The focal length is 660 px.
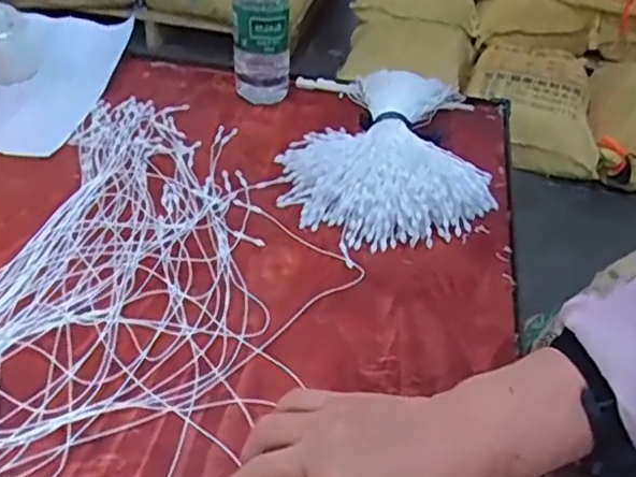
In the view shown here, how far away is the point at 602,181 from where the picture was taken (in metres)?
1.88

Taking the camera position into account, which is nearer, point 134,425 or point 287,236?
point 134,425

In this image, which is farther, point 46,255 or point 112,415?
point 46,255

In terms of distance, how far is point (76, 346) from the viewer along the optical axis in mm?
490

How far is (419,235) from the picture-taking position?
0.59 meters

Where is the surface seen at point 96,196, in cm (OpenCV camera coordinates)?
(-20.5, -3.9, 62.9)

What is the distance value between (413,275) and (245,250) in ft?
0.48

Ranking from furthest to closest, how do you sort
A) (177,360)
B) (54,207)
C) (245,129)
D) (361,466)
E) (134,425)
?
(245,129) > (54,207) > (177,360) > (134,425) > (361,466)

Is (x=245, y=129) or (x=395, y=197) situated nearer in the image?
(x=395, y=197)

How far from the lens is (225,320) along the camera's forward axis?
0.51m

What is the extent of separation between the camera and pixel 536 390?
350 mm

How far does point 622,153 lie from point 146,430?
1.72m

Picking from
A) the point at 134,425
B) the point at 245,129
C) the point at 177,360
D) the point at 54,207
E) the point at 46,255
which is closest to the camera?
the point at 134,425

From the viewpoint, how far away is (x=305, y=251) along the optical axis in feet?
1.89

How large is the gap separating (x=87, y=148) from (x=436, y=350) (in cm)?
42.0

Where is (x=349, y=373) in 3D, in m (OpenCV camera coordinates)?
(0.023, 0.098, 0.482)

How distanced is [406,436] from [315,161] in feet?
1.11

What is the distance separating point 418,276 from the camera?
22.09 inches

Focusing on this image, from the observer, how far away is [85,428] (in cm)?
43.5

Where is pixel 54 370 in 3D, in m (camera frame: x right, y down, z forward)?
(-0.181, 0.091, 0.468)

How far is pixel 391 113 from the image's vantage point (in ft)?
2.20

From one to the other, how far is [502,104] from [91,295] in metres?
0.53

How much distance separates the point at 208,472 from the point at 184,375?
3.09 inches
